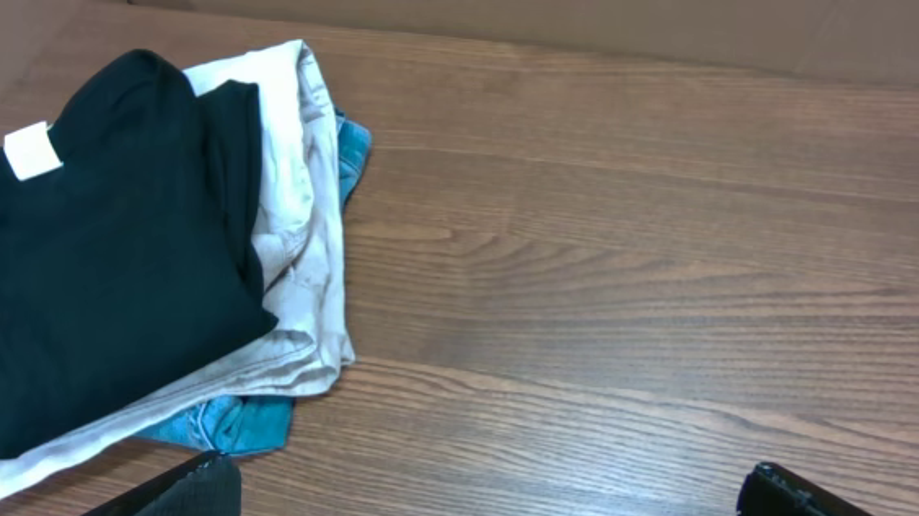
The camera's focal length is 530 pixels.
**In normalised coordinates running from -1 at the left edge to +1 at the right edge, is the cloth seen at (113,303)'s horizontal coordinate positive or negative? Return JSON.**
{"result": "negative"}

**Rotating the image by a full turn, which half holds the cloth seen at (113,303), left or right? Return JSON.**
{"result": "left"}

